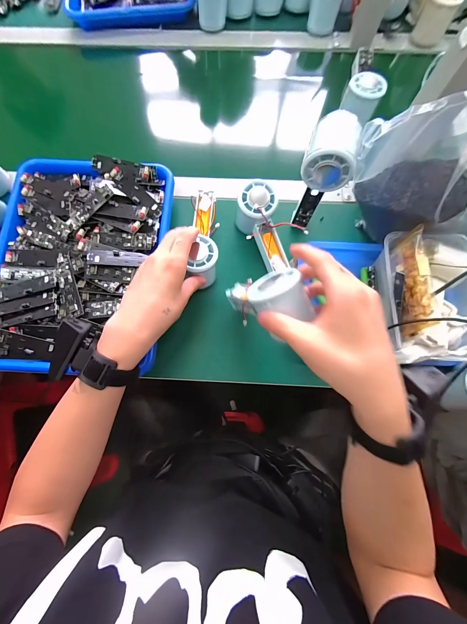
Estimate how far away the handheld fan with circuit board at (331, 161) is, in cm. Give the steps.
Edge pixels: (327, 114), (307, 225)
Physical size ≈ 15.2 cm
Size in the image = √((327 − 307)² + (225 − 114)²) = 113 px
Focal length ≈ 260 px
Distance from the camera = focal length × physical size / size in the image = 260 × 15.2 / 113 = 35.0 cm
